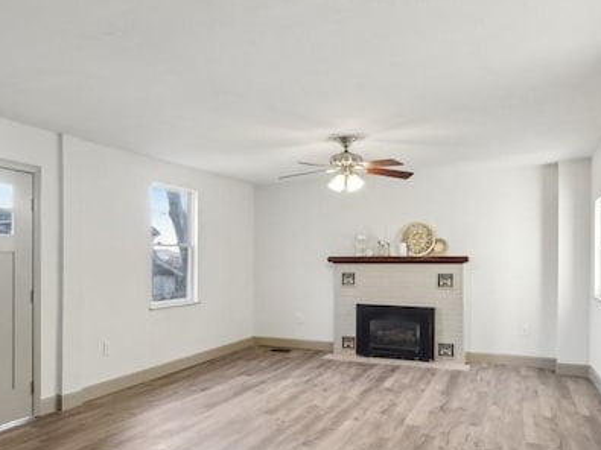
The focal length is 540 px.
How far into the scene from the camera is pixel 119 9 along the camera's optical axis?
2336 millimetres

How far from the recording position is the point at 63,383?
14.5ft

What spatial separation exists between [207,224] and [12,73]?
3768mm

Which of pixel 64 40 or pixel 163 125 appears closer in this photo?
pixel 64 40

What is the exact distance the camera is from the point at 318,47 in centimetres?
279

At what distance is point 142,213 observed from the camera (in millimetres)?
5530

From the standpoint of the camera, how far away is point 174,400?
185 inches

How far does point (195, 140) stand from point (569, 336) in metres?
4.51

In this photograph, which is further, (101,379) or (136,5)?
(101,379)

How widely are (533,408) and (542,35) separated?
327 cm

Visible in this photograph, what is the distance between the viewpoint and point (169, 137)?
15.5 ft

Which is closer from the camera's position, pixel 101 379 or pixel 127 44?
pixel 127 44

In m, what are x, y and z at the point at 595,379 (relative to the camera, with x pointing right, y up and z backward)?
(2.92, -1.54, -5.48)

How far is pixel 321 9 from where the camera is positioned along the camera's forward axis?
238cm

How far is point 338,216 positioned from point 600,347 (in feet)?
11.2

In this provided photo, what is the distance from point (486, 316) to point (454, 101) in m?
3.71

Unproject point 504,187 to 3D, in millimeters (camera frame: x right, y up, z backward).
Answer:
(2427, 438, -6637)

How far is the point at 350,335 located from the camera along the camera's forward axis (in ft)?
23.4

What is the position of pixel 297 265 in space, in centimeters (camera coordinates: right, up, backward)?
(-5, -57, -758)

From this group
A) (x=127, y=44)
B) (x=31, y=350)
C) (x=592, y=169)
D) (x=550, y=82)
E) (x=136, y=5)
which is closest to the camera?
(x=136, y=5)

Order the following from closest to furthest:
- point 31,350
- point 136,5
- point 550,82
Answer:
point 136,5 → point 550,82 → point 31,350

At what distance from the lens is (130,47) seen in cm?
276

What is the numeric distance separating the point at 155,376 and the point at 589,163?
514 cm
